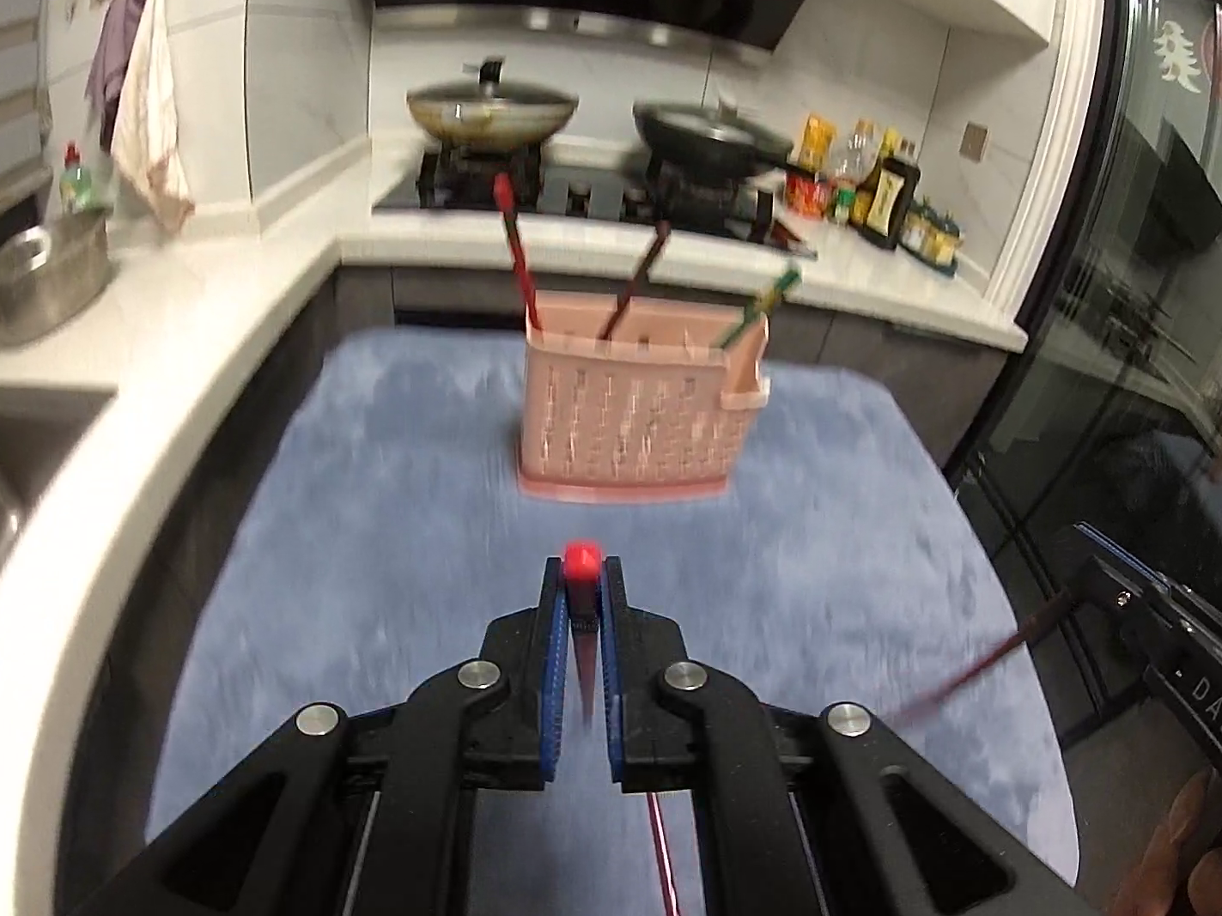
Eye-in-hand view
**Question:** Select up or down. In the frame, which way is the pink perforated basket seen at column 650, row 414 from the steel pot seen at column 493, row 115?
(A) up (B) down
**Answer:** B

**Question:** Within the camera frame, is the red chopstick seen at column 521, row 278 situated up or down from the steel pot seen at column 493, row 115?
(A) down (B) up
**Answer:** A

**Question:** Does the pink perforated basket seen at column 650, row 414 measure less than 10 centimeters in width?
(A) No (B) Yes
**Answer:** A

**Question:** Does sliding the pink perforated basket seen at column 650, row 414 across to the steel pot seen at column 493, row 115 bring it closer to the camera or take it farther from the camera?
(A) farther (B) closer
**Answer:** A

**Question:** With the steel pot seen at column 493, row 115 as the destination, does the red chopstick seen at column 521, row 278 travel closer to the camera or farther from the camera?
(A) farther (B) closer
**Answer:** A

